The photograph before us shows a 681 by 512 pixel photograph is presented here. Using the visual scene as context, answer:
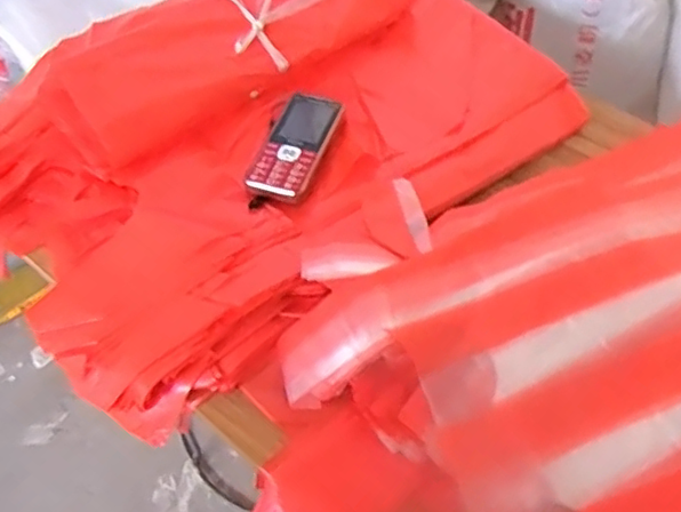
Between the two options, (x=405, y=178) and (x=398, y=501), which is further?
(x=405, y=178)

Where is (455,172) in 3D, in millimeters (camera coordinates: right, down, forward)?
(102, -75, 597)

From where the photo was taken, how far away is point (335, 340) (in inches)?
18.83

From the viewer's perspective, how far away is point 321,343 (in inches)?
19.02

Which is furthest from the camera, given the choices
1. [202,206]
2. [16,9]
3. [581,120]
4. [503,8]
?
[503,8]

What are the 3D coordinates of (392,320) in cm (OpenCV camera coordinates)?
(3.6, 4.5, 47.2)

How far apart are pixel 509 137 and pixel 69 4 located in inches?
19.77

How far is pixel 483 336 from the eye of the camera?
463mm

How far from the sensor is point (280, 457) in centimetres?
46.8

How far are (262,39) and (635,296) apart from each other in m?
0.402

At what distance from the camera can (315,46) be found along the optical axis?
657 mm

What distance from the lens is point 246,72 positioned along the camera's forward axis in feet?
2.064

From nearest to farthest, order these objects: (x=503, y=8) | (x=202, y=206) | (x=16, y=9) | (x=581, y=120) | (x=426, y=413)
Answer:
(x=426, y=413) < (x=202, y=206) < (x=581, y=120) < (x=16, y=9) < (x=503, y=8)

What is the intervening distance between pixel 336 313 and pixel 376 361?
0.046m

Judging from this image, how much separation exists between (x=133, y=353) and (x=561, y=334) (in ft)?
0.993

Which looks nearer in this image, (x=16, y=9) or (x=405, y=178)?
(x=405, y=178)

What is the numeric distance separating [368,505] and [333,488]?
0.086ft

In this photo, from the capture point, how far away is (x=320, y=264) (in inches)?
20.03

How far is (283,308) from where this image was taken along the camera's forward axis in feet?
1.701

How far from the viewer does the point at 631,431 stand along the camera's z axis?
1.335 feet

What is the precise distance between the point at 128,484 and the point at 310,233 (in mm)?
526

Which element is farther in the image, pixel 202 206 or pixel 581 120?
pixel 581 120

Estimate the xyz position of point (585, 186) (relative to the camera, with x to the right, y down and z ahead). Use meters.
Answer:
(0.191, -0.054, 0.523)
